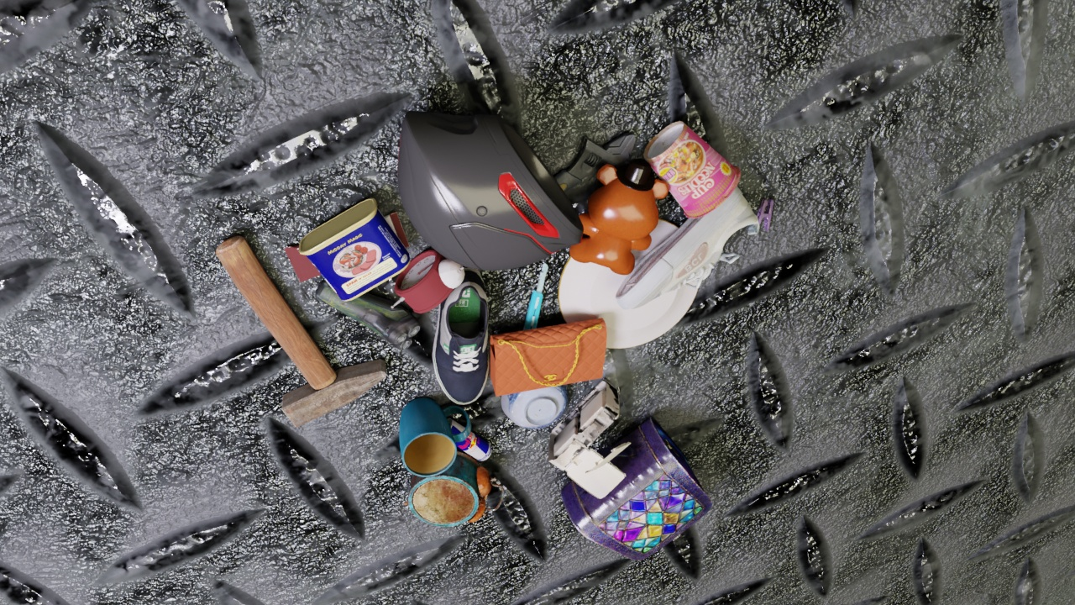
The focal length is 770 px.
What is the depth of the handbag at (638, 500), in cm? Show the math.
Opposite edges: (581, 533), (682, 453)
True span: about 22.3 cm
Span in the image = sqrt((682 - 581)^2 + (533 - 453)^2) = 129 px
Depth = focal length * true span / span in the image = 770 * 22.3 / 129 = 133.1 cm
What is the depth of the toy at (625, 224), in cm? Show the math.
Opposite edges: (641, 159), (603, 266)
True span: about 15.9 cm
Span in the image = sqrt((641 - 603)^2 + (266 - 159)^2) = 114 px
Depth = focal length * true span / span in the image = 770 * 15.9 / 114 = 107.4 cm
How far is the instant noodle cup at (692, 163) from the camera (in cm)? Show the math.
Opposite edges: (660, 131), (722, 203)
True span: about 13.0 cm
Span in the image = sqrt((722 - 660)^2 + (203 - 131)^2) = 95 px
Depth = focal length * true span / span in the image = 770 * 13.0 / 95 = 105.4 cm
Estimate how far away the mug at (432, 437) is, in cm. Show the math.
Opposite edges: (426, 396), (426, 477)
True span: about 12.4 cm
Span in the image = 477 - 396 = 81 px
Depth = focal length * true span / span in the image = 770 * 12.4 / 81 = 117.9 cm
